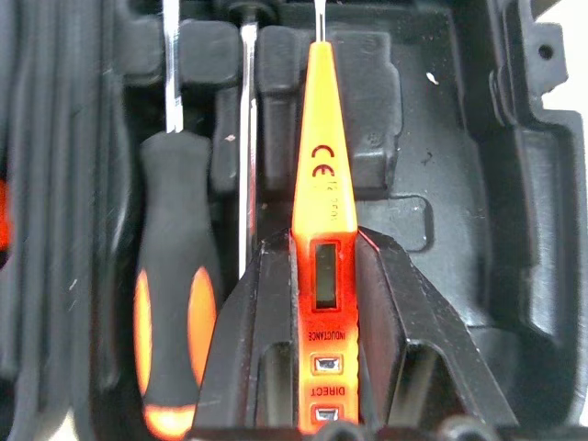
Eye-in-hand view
How far off is the point at (x=172, y=329) from whoever took this picture?
Answer:
4 inches.
Say the depth of the point at (x=362, y=242).
Answer:
3 inches.
Give the depth of the point at (x=215, y=40) relative to the camera.
Answer:
4 inches.
From this vantage point, how far off is the point at (x=322, y=74)?
Answer:
4 inches.
How far is the point at (x=508, y=113) from where the picture was taken?
Answer:
4 inches.
distance from camera to the point at (x=405, y=113)?
Answer:
5 inches.
